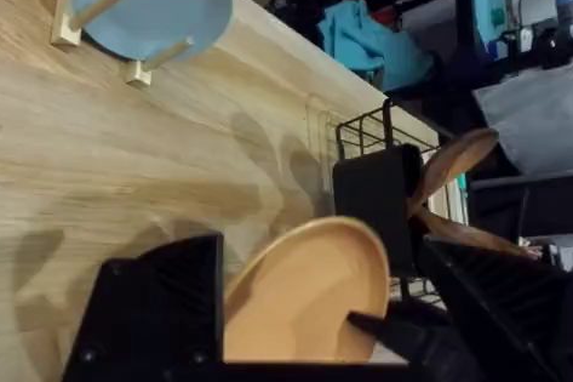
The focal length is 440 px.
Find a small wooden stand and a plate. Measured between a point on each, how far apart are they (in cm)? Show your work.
Small wooden stand: at (70, 22), depth: about 31.6 cm
Plate: at (161, 13), depth: about 32.0 cm
Offset across the image: about 6.5 cm
Depth offset = 32.0 - 31.6 = 0.4 cm
Total distance = sqrt(offset across the image^2 + depth offset^2) = sqrt(6.5^2 + 0.4^2) = 6.5 cm
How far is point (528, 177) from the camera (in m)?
2.224
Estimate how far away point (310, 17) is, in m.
2.214
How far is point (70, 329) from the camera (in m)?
0.310
